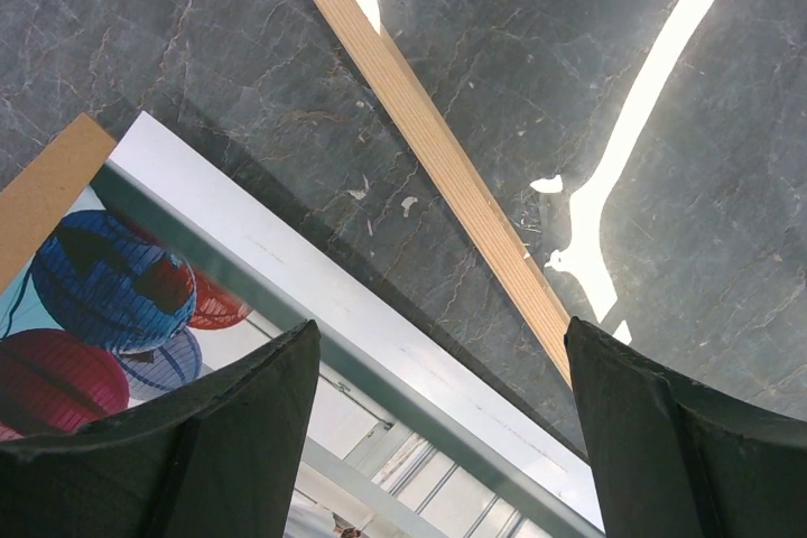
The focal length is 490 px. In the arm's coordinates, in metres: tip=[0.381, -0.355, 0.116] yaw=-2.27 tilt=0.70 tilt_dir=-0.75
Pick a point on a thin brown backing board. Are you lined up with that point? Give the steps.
Thin brown backing board: pixel (11, 226)
Where the gripper would land if it went straight down: (438, 270)
Gap right in the picture ≈ -0.185 m
Gap up in the picture ≈ 0.027 m
Picture right, in the arm's axes = (cos(yaw), sin(yaw)) = (cos(-2.27), sin(-2.27)) = (-0.644, -0.765)
Picture up, in the arm's axes = (-sin(yaw), cos(yaw)) = (0.765, -0.644)
Move = gap right * picture right + gap up * picture up = -0.185 * (-0.644, -0.765) + 0.027 * (0.765, -0.644) = (0.140, 0.124) m
New position = tip + move = (0.381, -0.355) + (0.140, 0.124) = (0.521, -0.231) m
Distance to move = sqrt(0.140^2 + 0.124^2) = 0.187 m
Lined up (within 0.02 m)? 0.187 >= 0.02, so no
